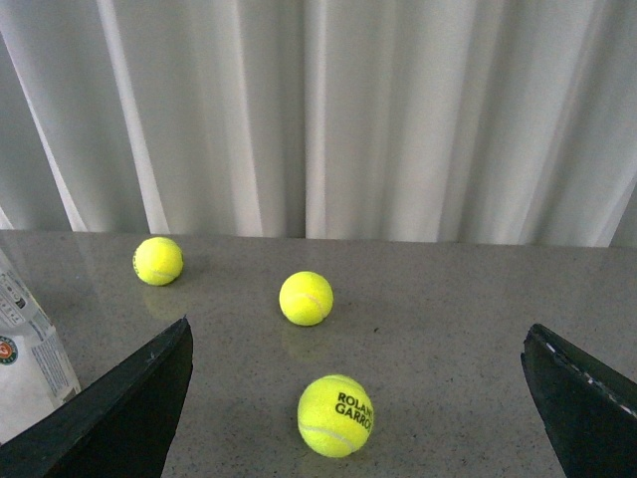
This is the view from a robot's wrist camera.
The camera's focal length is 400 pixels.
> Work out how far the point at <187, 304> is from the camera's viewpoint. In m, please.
0.545
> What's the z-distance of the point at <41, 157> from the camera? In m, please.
0.663
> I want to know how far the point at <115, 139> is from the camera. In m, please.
0.660
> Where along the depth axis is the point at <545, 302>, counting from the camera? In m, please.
0.555
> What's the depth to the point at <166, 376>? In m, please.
0.086
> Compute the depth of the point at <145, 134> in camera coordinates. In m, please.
0.607
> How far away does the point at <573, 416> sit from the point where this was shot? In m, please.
0.081
